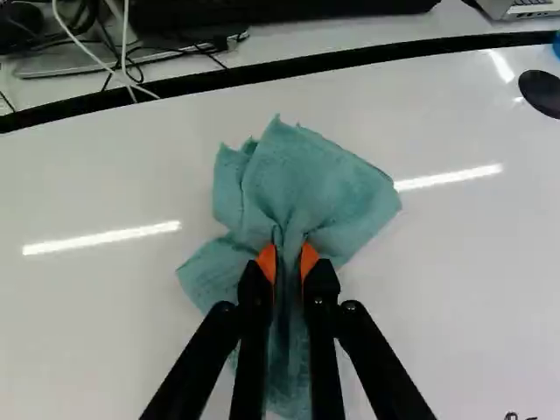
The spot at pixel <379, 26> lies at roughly 30.7 centimetres from the camera.
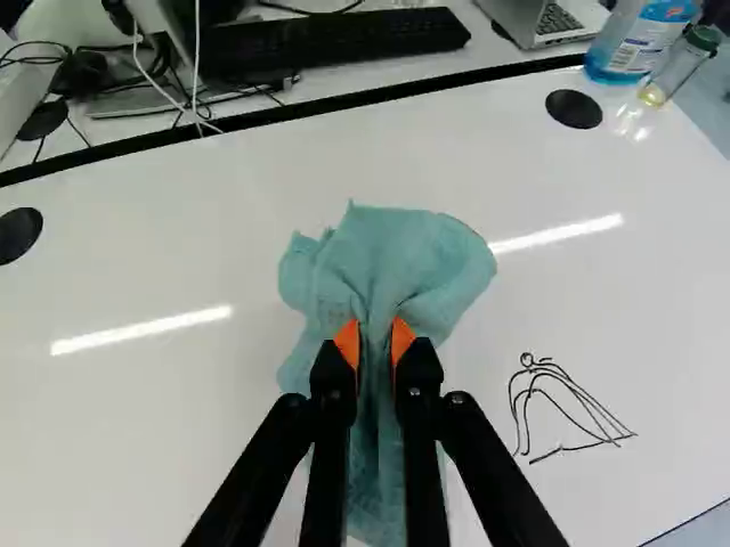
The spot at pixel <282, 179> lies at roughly 37.5 centimetres from the camera.
